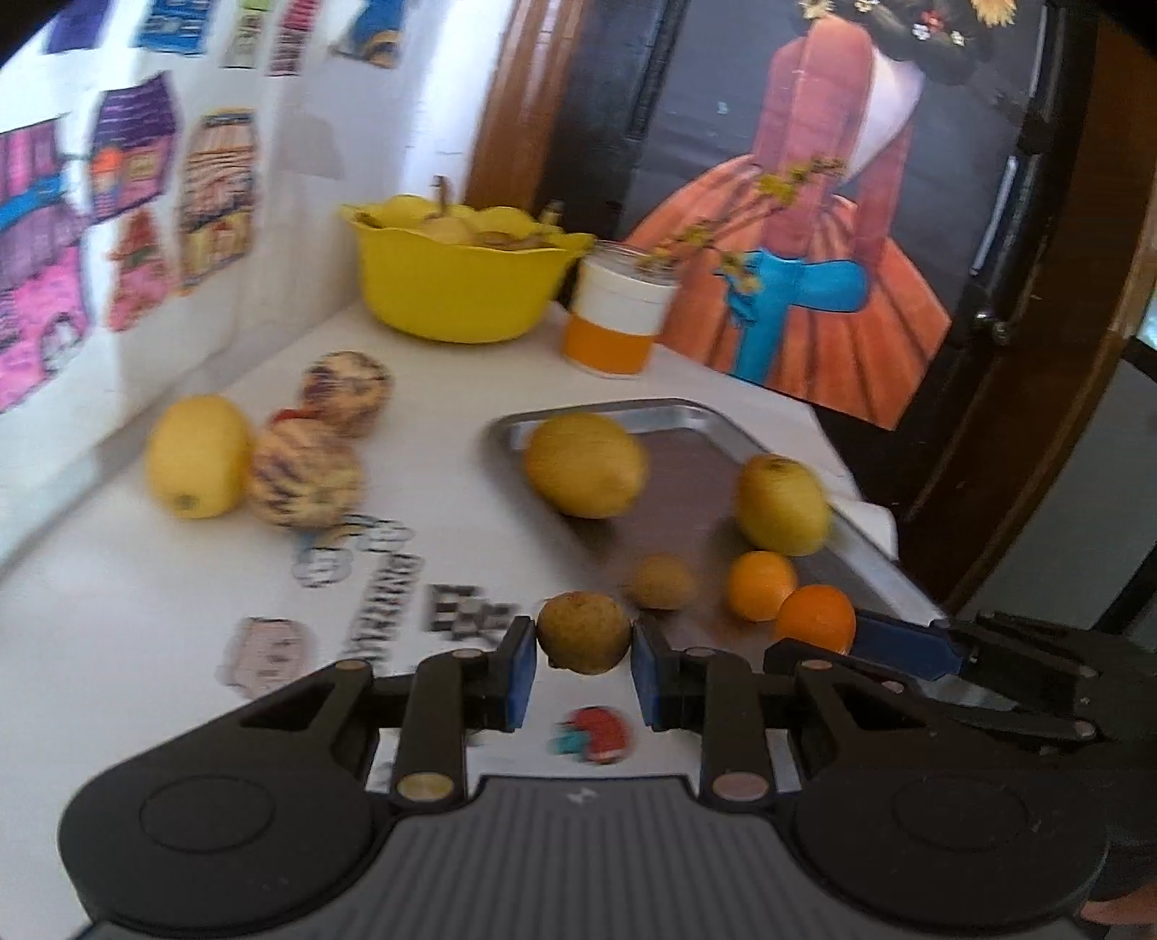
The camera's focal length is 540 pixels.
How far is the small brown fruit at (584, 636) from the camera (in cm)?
15.6
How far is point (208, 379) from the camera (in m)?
0.272
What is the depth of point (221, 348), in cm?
27.7
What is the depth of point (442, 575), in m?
0.232
